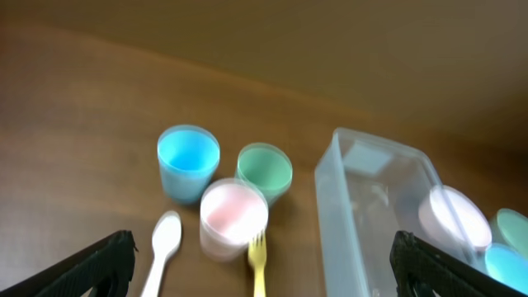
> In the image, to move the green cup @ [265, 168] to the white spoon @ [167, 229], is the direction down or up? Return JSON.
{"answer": "down"}
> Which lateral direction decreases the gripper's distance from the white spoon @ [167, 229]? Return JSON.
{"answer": "left"}
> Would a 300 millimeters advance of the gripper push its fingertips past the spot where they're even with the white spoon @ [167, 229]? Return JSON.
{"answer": true}
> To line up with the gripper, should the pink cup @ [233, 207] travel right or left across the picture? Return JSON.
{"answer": "right"}
